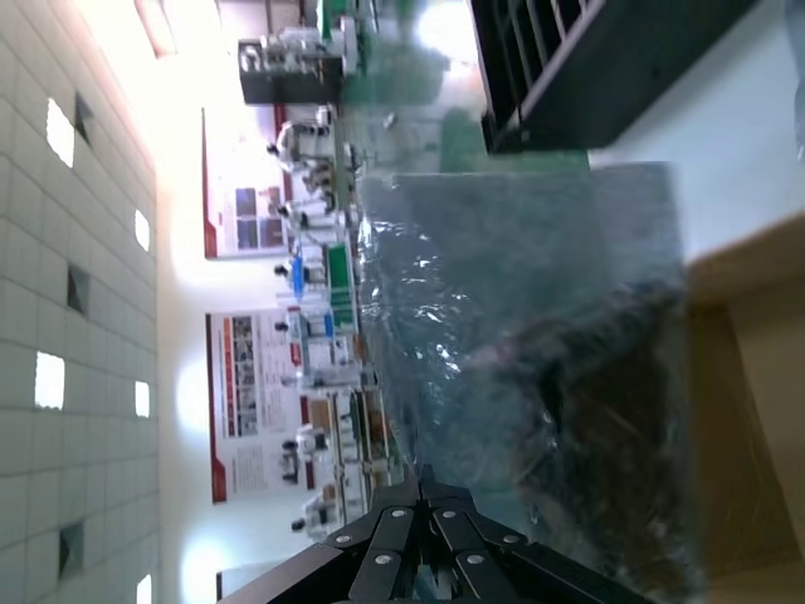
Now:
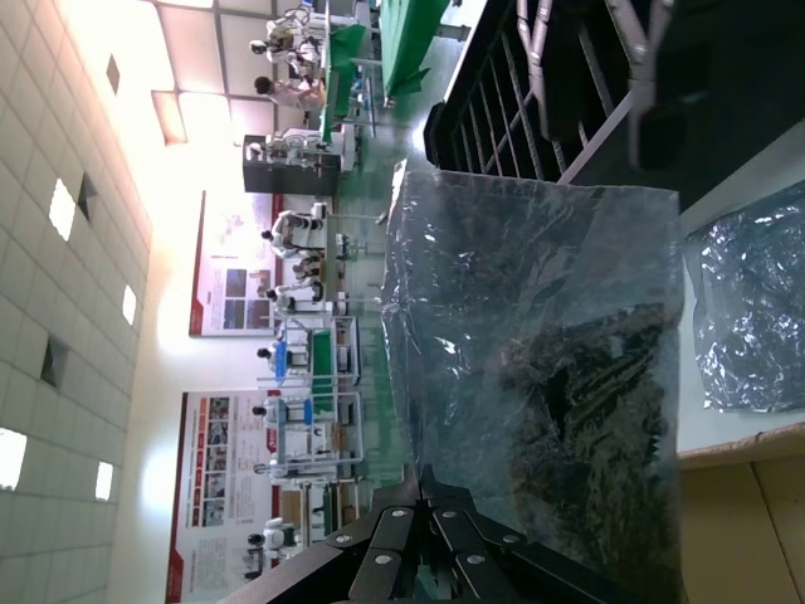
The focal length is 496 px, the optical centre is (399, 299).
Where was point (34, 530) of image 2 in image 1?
[85, 444]
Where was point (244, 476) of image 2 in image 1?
[273, 389]
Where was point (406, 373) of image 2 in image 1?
moved
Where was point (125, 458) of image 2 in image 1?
[158, 378]
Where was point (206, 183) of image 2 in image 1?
[204, 97]
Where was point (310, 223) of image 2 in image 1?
[316, 130]
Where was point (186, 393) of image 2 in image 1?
[209, 314]
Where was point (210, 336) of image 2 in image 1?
[226, 257]
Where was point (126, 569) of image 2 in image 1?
[173, 476]
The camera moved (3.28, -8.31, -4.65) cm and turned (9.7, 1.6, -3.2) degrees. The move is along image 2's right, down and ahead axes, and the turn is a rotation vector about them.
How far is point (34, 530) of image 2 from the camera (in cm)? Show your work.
Same point in image 1: (85, 444)
Lens distortion: small
Without the rotation = (85, 444) rotated by (-9.7, -1.6, 3.2) degrees = (33, 524)
Disparity in y = 524 - 530 = -6 px, too small to triangulate
Depth by eye: about 449.2 cm
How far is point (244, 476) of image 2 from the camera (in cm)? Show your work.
Same point in image 1: (273, 389)
Lens distortion: small
Without the rotation = (273, 389) rotated by (-9.7, -1.6, 3.2) degrees = (244, 472)
Disparity in y = 472 - 476 = -4 px, too small to triangulate
Depth by eye: about 671.1 cm
